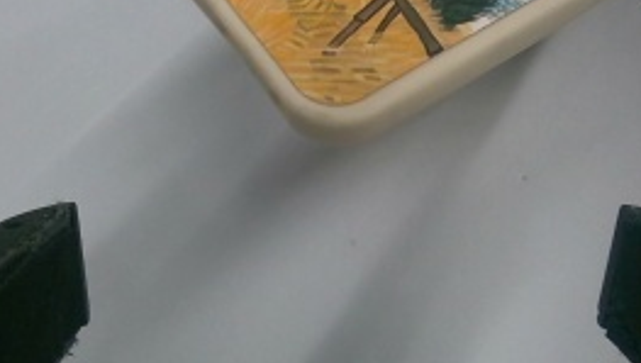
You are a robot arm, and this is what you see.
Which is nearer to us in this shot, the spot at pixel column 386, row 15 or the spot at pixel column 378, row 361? I'd say the spot at pixel column 386, row 15.
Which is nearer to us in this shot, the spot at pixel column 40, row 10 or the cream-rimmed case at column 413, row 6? I'd say the cream-rimmed case at column 413, row 6.
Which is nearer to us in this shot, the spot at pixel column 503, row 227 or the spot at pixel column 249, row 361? I'd say the spot at pixel column 249, row 361.
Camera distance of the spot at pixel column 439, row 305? It's roughly 0.182 m from the lens.
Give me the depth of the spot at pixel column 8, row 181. I'd estimate 0.197 m.
